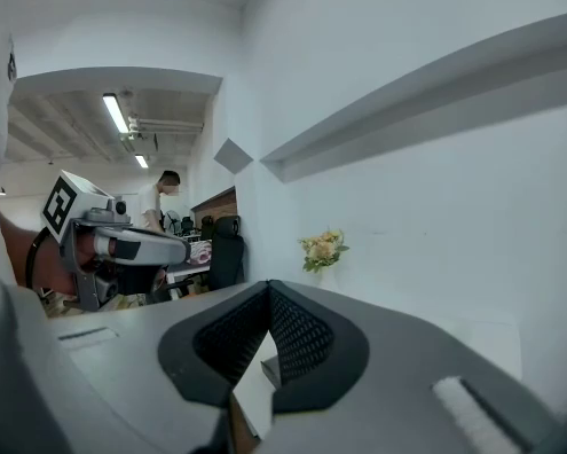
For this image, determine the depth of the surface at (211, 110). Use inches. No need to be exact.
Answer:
It's about 84 inches away.
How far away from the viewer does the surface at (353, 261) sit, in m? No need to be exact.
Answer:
Estimated at 0.75 meters.
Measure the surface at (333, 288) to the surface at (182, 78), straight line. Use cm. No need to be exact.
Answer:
Around 154 centimeters, point to point.
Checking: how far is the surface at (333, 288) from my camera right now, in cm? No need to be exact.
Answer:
Approximately 64 centimeters.
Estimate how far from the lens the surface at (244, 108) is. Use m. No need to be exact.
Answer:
Roughly 0.93 meters from the viewpoint.
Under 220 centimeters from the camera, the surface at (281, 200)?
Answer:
Yes
